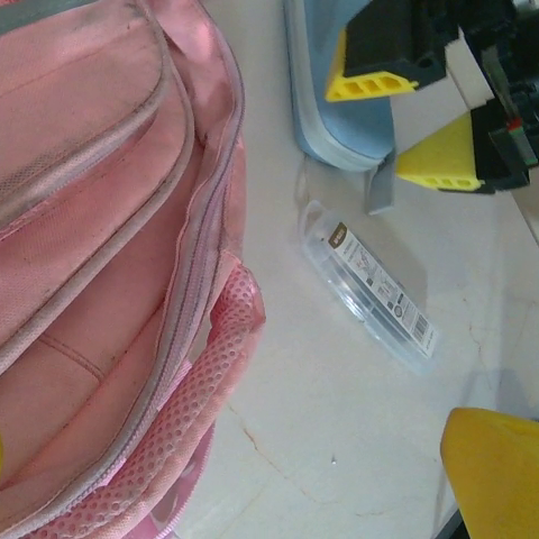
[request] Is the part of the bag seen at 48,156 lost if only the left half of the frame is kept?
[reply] no
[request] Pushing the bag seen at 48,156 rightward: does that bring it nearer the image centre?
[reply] yes
